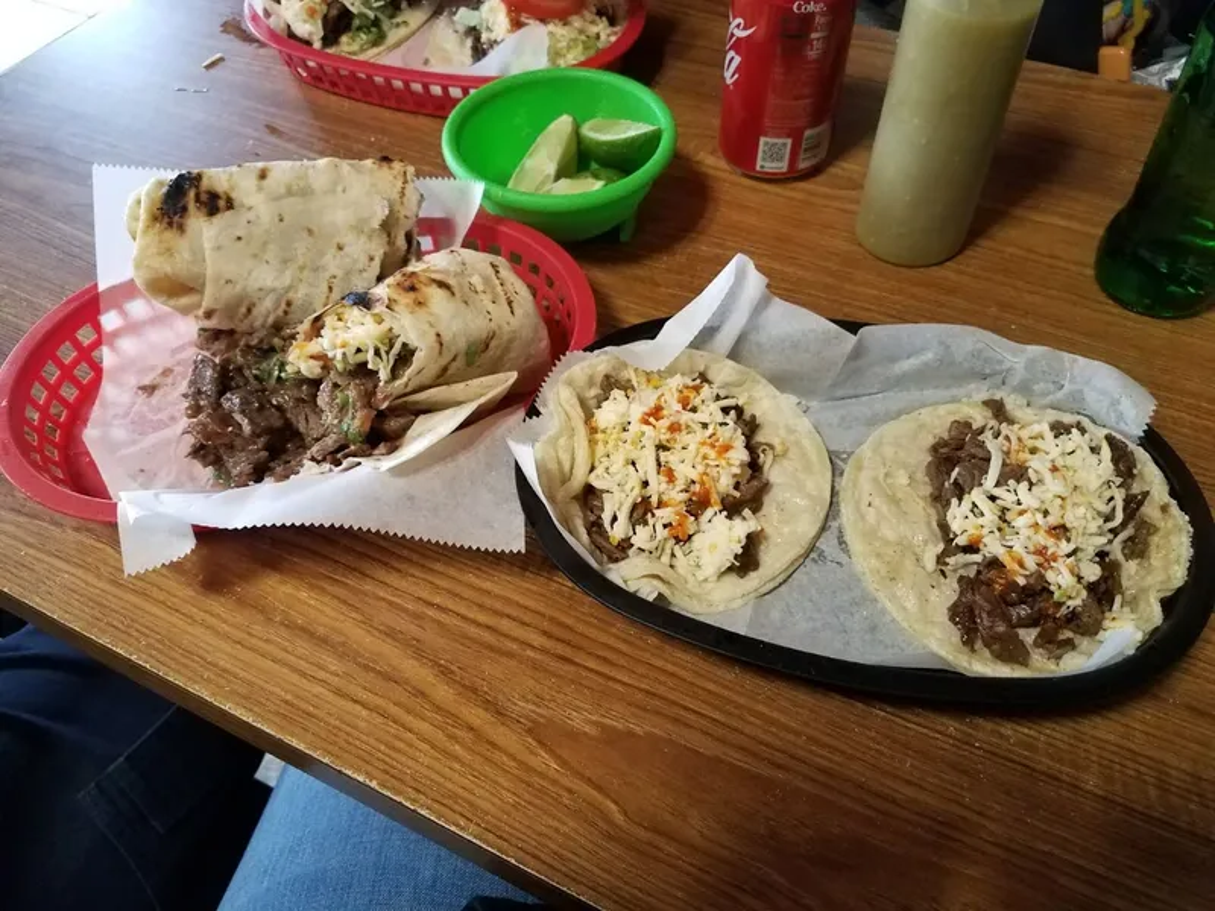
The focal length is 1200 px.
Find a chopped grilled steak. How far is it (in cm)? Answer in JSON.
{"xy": [277, 412], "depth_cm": 50.1}
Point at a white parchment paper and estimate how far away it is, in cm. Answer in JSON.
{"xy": [848, 419], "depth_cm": 51.3}
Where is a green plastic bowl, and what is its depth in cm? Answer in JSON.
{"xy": [520, 125], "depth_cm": 60.2}
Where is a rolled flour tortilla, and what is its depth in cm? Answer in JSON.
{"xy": [272, 237], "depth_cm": 50.0}
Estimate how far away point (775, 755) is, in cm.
41.9
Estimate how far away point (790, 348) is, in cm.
50.8
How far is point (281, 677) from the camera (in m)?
0.439
